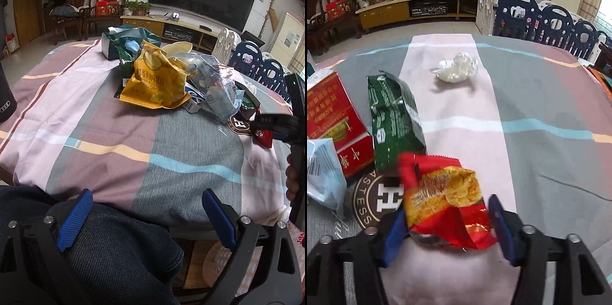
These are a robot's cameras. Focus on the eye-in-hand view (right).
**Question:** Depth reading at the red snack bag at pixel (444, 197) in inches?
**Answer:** 4.1

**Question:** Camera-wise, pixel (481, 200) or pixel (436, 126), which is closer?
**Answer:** pixel (481, 200)

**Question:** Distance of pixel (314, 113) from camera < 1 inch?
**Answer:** No.

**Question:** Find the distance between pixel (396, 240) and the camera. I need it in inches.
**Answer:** 3.0

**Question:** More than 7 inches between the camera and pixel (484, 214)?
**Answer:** No.

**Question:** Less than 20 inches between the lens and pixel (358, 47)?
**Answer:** No.

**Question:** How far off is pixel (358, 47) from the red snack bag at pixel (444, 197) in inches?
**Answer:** 77.7

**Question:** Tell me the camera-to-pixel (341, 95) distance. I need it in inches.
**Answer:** 4.1

